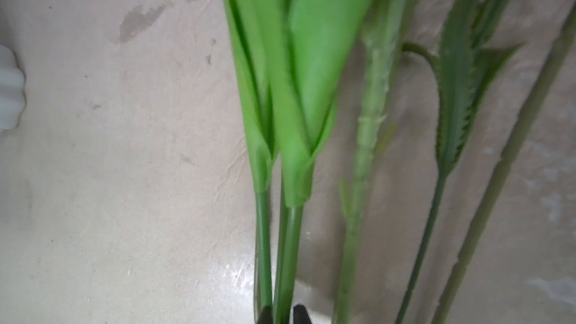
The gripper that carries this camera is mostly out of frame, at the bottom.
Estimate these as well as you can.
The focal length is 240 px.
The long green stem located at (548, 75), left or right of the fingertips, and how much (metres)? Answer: 0.10 meters to the right or so.
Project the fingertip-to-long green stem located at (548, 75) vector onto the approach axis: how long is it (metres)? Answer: Around 0.03 meters forward.
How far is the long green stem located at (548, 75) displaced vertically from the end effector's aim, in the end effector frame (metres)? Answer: 0.08 meters up in the wrist view.
